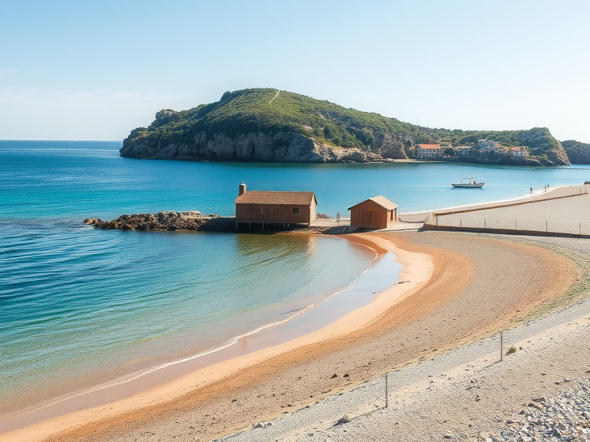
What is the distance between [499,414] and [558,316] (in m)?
8.50

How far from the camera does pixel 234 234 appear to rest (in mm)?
47836

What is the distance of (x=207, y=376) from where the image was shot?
16686mm

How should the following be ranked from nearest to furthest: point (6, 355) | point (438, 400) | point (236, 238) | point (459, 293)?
1. point (438, 400)
2. point (6, 355)
3. point (459, 293)
4. point (236, 238)

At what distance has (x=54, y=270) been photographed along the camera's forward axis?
3078 centimetres

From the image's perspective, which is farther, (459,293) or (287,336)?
(459,293)

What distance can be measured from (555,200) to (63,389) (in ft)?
205

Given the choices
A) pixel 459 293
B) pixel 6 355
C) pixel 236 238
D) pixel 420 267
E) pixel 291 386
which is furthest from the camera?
pixel 236 238

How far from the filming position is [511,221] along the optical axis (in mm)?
47739

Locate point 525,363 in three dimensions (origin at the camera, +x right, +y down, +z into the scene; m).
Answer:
(5.91, 3.67, 14.27)

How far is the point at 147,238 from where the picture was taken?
146 ft

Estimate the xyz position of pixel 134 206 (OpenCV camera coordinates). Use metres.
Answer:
(-19.61, -1.73, 64.88)

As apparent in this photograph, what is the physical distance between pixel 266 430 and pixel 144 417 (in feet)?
13.2

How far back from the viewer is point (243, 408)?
45.0ft

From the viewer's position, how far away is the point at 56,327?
68.1ft

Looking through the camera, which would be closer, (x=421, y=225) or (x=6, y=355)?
(x=6, y=355)

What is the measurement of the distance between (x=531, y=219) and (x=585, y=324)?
3382cm

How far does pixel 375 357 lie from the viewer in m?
17.0

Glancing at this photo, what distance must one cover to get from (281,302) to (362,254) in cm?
1355

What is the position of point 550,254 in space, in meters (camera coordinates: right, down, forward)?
(14.99, 1.97, 32.72)

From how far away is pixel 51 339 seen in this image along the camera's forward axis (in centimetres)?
1941

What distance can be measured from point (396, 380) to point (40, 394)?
10085 millimetres
